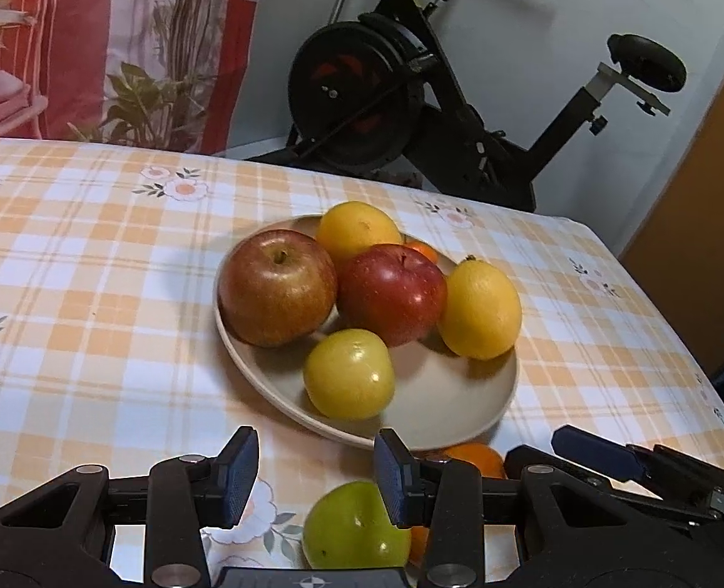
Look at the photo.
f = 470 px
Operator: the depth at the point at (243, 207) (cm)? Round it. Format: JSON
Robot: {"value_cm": 38}
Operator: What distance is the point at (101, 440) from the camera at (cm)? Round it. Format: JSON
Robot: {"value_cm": 19}
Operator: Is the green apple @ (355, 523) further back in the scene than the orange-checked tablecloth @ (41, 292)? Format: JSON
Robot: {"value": false}
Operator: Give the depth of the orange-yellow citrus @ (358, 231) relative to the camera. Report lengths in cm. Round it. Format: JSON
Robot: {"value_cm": 30}
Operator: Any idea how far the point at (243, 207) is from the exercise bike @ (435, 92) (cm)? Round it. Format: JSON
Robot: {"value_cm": 101}
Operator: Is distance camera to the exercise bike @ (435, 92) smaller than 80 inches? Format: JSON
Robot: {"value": true}
